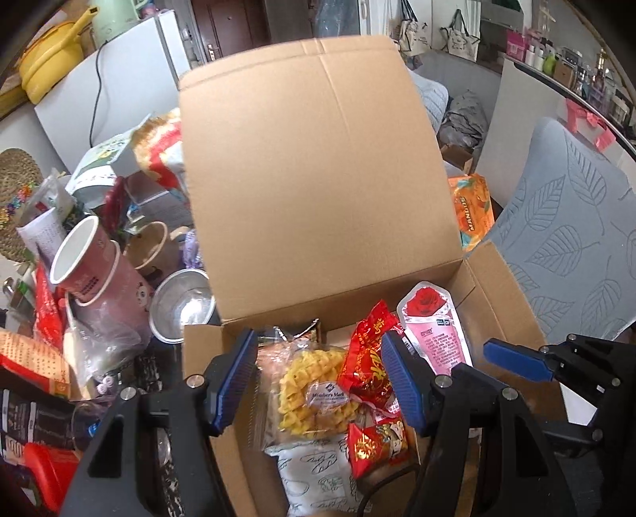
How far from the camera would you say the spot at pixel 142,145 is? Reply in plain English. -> The picture puts the spot at pixel 142,145 at a depth of 16 cm.
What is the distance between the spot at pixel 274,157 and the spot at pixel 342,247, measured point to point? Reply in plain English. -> The 3D distance between the spot at pixel 274,157 and the spot at pixel 342,247 comes to 9 cm.
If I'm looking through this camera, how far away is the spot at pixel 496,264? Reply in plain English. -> The range from the camera to the spot at pixel 496,264 is 17 cm.
